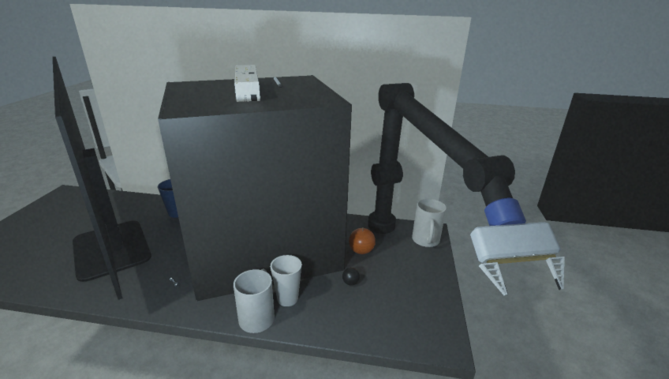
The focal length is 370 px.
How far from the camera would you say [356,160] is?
1417mm

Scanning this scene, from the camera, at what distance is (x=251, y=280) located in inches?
31.84

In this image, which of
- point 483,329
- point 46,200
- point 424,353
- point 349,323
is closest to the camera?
point 424,353

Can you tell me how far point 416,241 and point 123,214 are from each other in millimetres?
906

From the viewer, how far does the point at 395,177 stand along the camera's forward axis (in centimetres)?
103.3

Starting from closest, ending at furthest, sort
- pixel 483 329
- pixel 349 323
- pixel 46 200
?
1. pixel 349 323
2. pixel 46 200
3. pixel 483 329

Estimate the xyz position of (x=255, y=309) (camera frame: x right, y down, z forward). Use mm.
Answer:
(-160, 242, 753)

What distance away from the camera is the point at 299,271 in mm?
813

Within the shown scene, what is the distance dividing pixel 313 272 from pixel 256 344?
221 mm

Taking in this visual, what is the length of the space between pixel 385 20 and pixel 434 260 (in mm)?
750

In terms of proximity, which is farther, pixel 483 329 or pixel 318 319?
pixel 483 329

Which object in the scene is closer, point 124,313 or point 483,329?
point 124,313

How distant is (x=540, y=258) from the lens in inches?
24.89

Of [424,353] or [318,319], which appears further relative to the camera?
[318,319]

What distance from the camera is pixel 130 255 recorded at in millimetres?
981

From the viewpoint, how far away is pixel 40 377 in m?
1.457

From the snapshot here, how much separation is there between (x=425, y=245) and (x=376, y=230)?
14.6cm

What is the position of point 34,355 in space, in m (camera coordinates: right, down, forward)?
(-1.237, 0.684, 1.539)

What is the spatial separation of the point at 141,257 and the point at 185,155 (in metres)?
0.431

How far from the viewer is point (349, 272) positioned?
896 millimetres

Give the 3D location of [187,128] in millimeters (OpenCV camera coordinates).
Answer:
(-266, -110, 675)

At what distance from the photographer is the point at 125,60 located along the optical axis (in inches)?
54.03

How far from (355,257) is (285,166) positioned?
36.6cm
